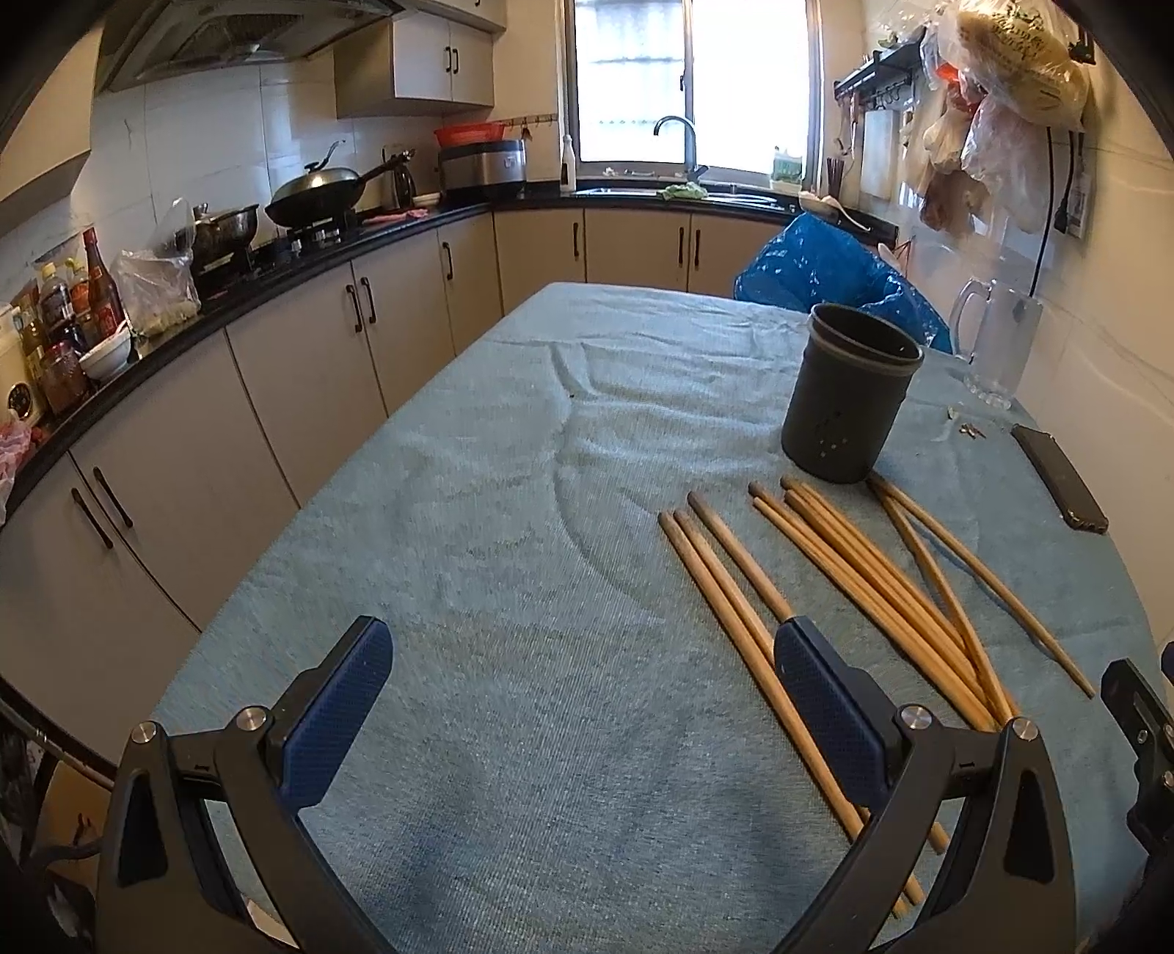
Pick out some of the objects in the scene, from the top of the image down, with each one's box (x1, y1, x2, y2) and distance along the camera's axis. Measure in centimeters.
1. metal faucet: [653, 114, 710, 183], 150.4 cm
2. metal cooking pot: [266, 140, 415, 229], 88.7 cm
3. blue plastic bag: [734, 214, 952, 354], 70.9 cm
4. dark gray cup: [782, 305, 924, 484], 22.2 cm
5. wooden chopstick: [785, 490, 984, 699], 19.5 cm
6. wooden chopstick: [688, 492, 795, 623], 20.0 cm

